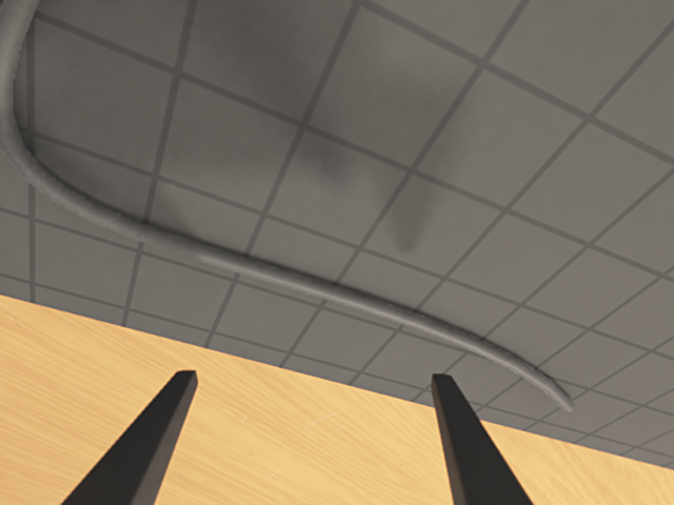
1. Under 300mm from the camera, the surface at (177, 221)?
Yes.
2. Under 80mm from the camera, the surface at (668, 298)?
No.
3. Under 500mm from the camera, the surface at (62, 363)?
Yes.
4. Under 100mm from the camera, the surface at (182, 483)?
No.
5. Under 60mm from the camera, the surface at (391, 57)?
No.
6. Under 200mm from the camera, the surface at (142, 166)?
Yes.
